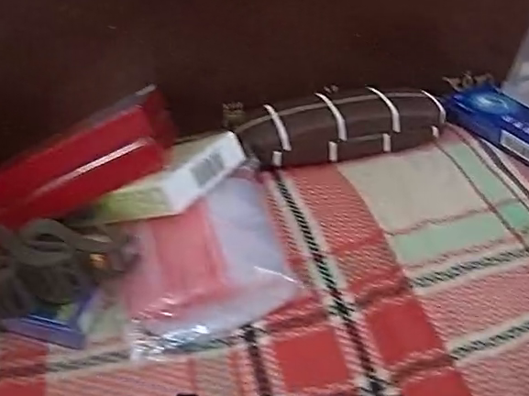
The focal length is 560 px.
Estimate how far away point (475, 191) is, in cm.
32.4
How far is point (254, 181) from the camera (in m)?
0.317
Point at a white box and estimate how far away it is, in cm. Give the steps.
Position in the image: (190, 173)
Opposite edges: (117, 223), (235, 137)
Apparent size = sqrt((235 - 117)^2 + (223 - 137)^2) = 146 px
Physical size: about 8.0 cm
Distance from the camera = focal length * physical size / apparent size = 560 * 8.0 / 146 = 30.7 cm
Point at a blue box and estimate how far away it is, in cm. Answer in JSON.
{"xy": [521, 127], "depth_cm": 34.5}
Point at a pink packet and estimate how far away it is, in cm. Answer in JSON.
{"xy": [199, 266], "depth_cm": 26.1}
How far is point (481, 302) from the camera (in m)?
0.264
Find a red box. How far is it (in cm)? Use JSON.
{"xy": [71, 164], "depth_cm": 27.8}
